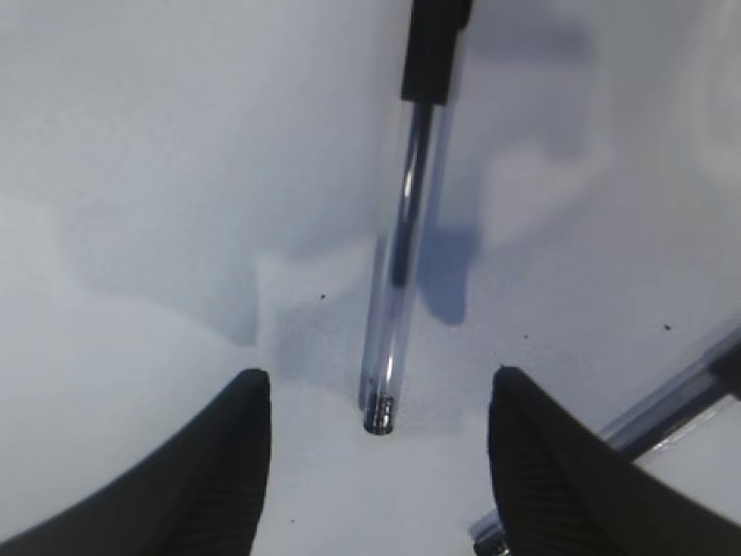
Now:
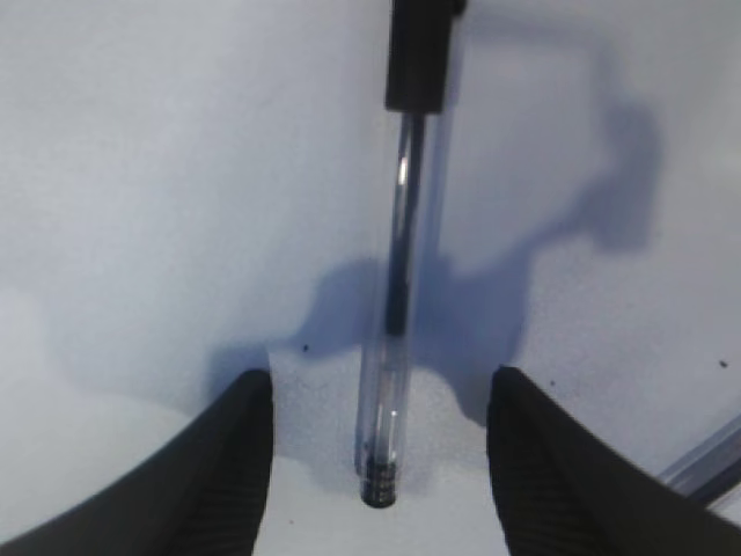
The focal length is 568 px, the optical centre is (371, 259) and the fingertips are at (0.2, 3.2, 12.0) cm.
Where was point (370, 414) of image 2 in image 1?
[375, 351]
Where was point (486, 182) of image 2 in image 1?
[478, 164]
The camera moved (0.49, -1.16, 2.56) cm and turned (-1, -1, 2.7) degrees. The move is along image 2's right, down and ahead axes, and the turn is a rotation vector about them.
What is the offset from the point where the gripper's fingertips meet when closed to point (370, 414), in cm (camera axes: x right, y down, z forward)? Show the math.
Match in image 1: (375, 351)
Lens distortion: small
Without the rotation = (375, 351) rotated by (1, 1, -2.7) degrees = (389, 340)
Disparity in y = 340 - 414 = -74 px
Pixels from centre = 340 - 259 = 81 px
Depth = (focal length * move down - pixels from centre * move ahead) / disparity = (568 * (-1.16) - 81 * 2.56) / (-74) = (-658.88 - 207.36) / (-74) = -866.24 / (-74) = 11.7 cm
Right of the camera = (x - centre x) * depth / focal length = (370 - 371) * 11.7 / 568 = 0.0 cm
Down from the camera = (y - centre y) * depth / focal length = (414 - 259) * 11.7 / 568 = 3.2 cm
From the fingertips = (right, down, depth) - fingertips = (0.0, 3.2, 11.7) - (0.2, 3.2, 12.0) = (-0.2, 0.0, -0.3) cm
Between the fingers? yes
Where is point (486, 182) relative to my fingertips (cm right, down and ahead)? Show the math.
Match in image 1: (478, 164)
Lens distortion: small
Without the rotation = (478, 164) rotated by (1, 1, -2.7) degrees = (484, 148)
Disparity in y = 148 - 182 = -34 px
Pixels from centre = 148 - 259 = -111 px
Depth = (focal length * move down - pixels from centre * move ahead) / disparity = (568 * (-1.16) - (-111) * 2.56) / (-34) = (-658.88 - (-284.16)) / (-34) = -374.72 / (-34) = 11.0 cm
Right of the camera = (x - centre x) * depth / focal length = (486 - 371) * 11.0 / 568 = 2.2 cm
Down from the camera = (y - centre y) * depth / focal length = (182 - 259) * 11.0 / 568 = -1.5 cm
From the fingertips = (right, down, depth) - fingertips = (2.2, -1.5, 11.0) - (0.2, 3.2, 12.0) = (2.0, -4.7, -1.0) cm
Between the fingers? no
